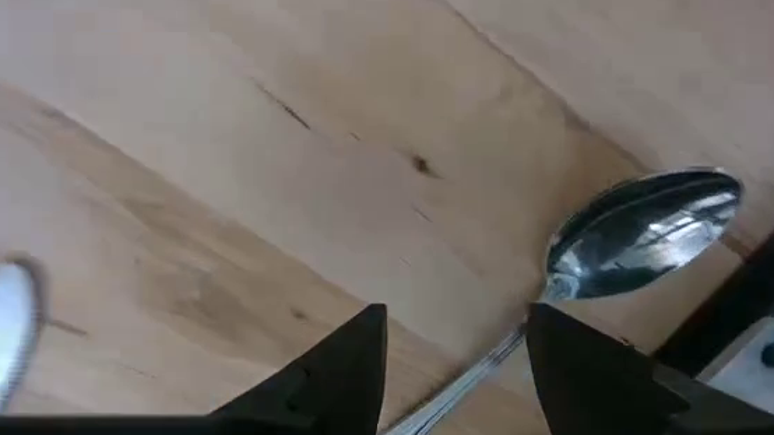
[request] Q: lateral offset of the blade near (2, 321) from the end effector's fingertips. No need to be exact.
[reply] 14 centimetres left
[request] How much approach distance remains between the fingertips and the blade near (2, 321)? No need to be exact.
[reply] 3 centimetres
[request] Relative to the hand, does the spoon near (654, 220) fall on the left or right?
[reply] right
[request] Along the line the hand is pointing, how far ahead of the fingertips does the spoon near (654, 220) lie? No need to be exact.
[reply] 3 centimetres
